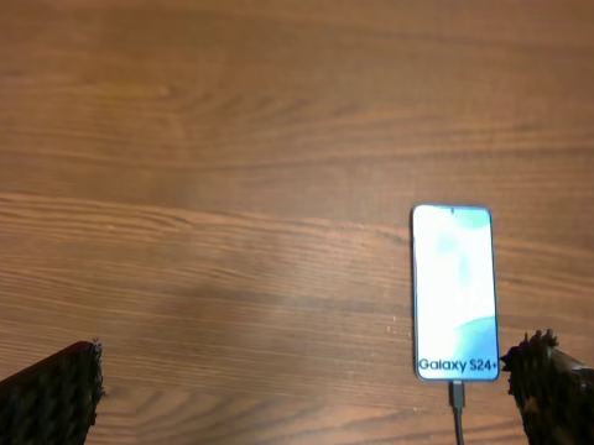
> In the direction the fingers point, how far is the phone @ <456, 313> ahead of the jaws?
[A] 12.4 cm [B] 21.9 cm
[B] 21.9 cm
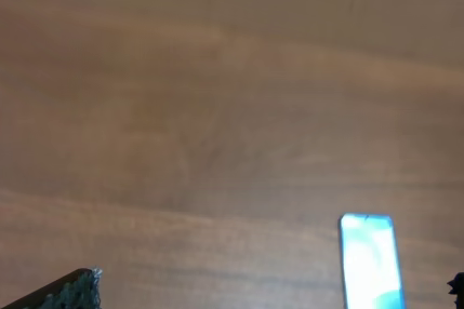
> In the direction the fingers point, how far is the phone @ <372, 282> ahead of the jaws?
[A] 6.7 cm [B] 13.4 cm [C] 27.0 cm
[C] 27.0 cm
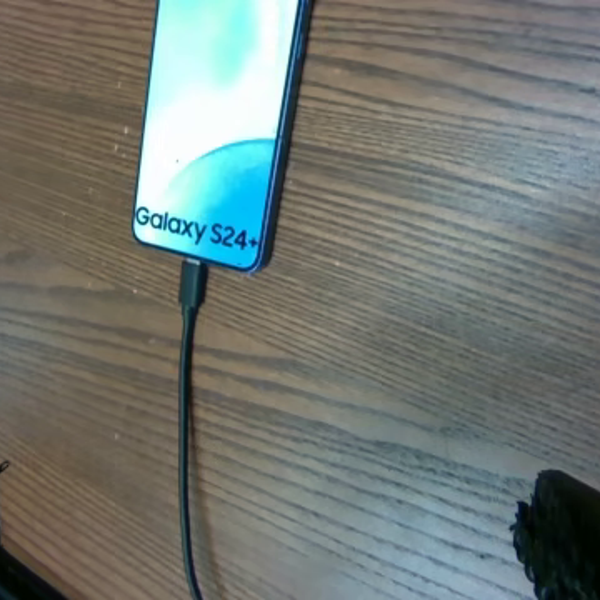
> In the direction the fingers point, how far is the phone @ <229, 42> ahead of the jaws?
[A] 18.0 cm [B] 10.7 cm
[A] 18.0 cm
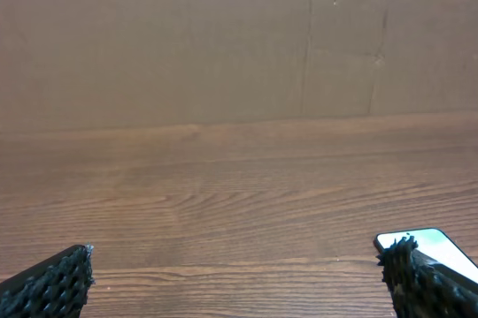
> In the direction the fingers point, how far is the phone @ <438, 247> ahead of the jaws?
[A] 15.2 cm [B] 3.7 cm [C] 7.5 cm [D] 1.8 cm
[A] 15.2 cm
